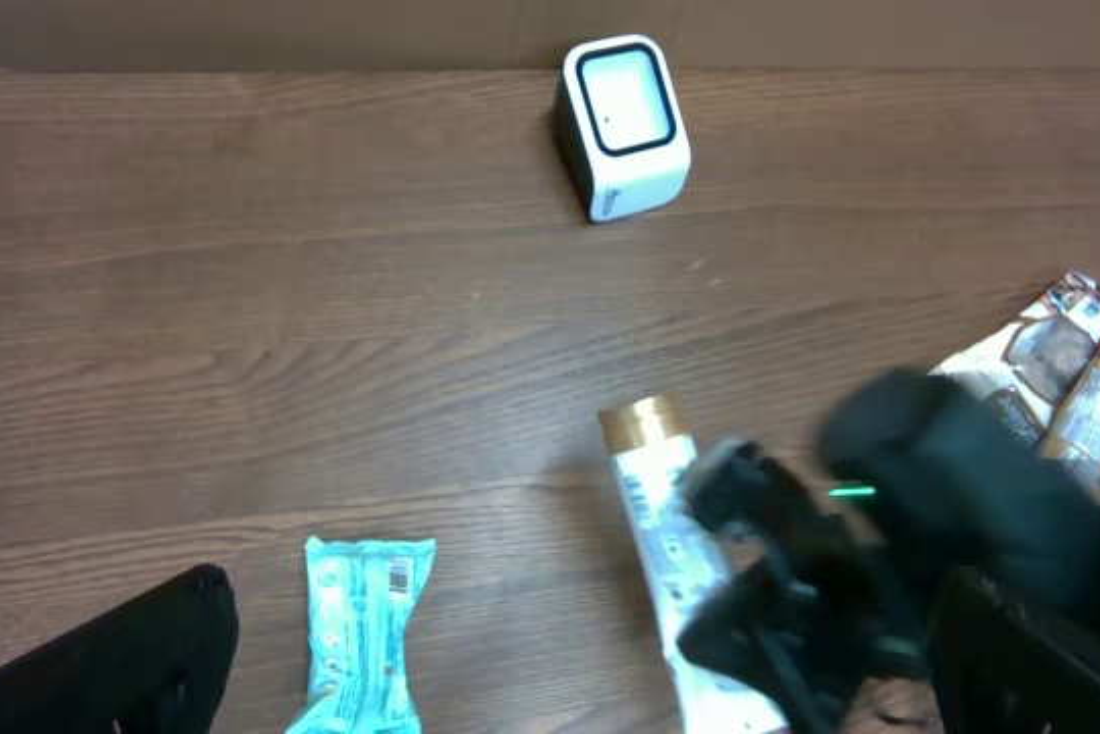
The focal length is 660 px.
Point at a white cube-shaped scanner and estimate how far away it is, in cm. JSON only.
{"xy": [620, 131], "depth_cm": 52.8}
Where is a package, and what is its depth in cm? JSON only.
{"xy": [367, 578], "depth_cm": 43.9}
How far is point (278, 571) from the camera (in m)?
0.453
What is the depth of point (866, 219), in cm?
63.3
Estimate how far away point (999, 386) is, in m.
0.577
